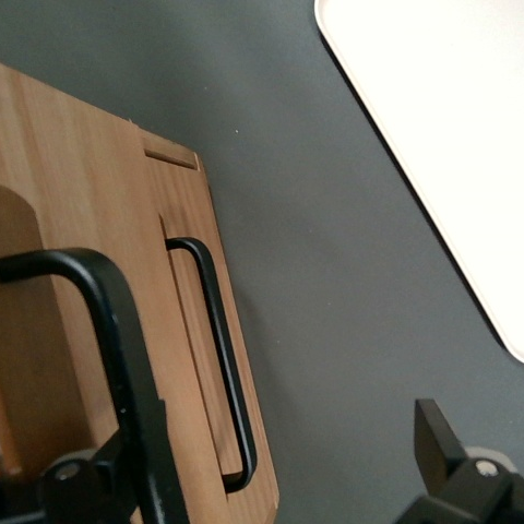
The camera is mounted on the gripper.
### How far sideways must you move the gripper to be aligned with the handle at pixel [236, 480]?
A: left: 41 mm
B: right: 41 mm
A

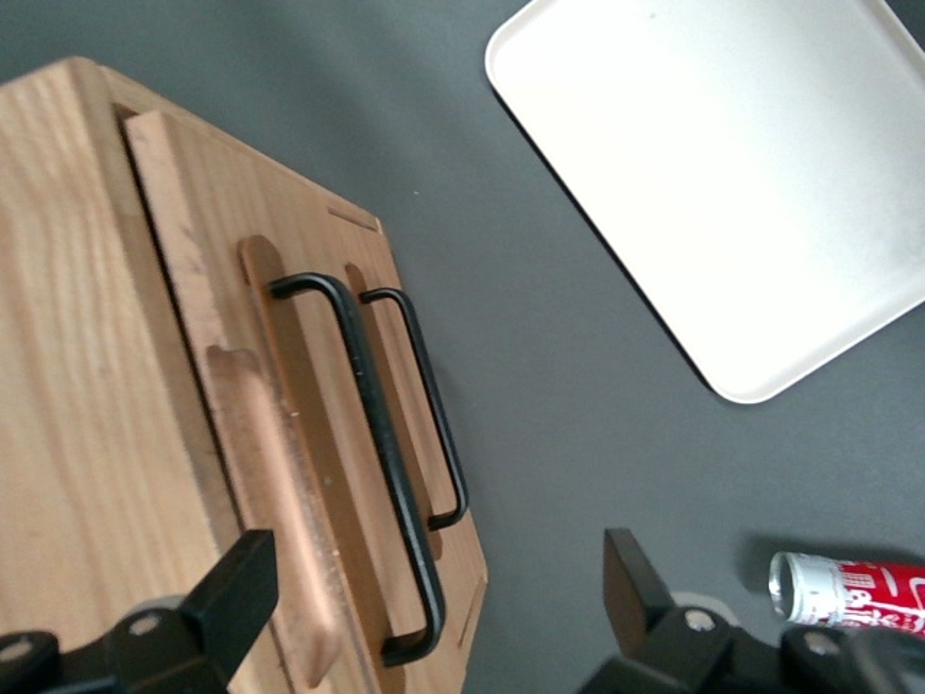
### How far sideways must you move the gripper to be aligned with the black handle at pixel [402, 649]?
Left: 18 mm.

